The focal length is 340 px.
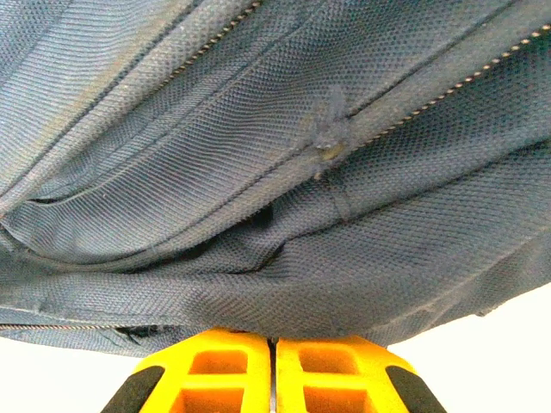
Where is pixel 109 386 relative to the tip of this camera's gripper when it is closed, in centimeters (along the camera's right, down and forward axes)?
(-9.7, 7.3, 10.3)

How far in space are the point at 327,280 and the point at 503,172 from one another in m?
0.043

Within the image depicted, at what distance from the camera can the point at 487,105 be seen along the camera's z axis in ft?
0.213

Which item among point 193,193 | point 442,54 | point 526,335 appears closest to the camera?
point 442,54

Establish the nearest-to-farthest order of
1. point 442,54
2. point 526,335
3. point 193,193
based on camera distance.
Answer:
point 442,54
point 193,193
point 526,335

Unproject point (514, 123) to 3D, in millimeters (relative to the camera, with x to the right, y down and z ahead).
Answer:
(46, -15, 64)

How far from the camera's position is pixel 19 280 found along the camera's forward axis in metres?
0.107

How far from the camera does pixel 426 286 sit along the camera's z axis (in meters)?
0.072

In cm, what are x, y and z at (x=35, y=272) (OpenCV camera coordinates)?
(-7.6, 2.2, 10.7)

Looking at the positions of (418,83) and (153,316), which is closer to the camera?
(418,83)

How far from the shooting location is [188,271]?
9.0 cm

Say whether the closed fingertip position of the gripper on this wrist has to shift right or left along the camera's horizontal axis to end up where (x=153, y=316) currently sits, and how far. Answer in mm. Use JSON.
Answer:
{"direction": "left", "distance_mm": 32}

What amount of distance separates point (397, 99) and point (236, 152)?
36 mm

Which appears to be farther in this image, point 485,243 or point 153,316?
point 153,316

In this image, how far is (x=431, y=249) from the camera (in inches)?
2.81

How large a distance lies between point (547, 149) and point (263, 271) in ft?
0.212

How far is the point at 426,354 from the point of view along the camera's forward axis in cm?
13.4

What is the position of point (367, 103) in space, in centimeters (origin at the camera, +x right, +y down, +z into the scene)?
(1.8, -1.9, 6.4)

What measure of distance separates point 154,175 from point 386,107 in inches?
2.27

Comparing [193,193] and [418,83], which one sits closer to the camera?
[418,83]

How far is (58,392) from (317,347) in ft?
0.730

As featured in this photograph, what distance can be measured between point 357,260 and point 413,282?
13mm

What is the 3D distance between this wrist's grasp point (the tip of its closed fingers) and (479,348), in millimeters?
86

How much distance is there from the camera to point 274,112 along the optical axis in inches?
2.89

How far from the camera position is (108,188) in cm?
9.0

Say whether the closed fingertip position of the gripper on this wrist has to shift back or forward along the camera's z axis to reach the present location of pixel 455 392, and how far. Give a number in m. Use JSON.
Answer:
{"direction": "forward", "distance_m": 0.039}

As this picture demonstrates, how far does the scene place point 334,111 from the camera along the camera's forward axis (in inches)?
2.64
